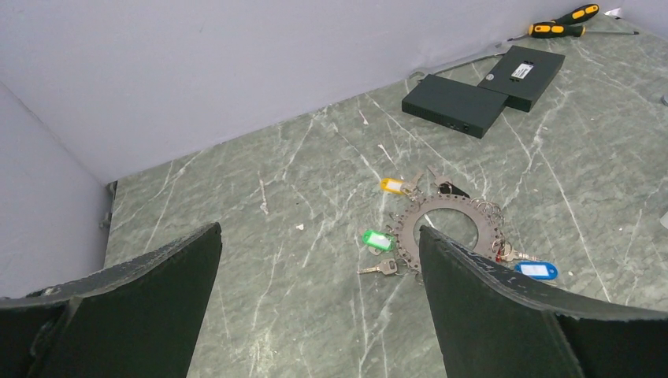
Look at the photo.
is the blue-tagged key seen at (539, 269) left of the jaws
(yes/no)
no
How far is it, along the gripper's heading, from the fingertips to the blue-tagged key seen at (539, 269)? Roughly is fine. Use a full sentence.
Measured along the approach axis, the fingertips are short of the blue-tagged key seen at (539, 269) by 0.11 meters.
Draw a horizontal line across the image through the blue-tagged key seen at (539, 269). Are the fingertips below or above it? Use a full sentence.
In the image, the fingertips are above the blue-tagged key seen at (539, 269).
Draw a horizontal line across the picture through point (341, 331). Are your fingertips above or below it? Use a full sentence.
In the picture, the fingertips are above point (341, 331).
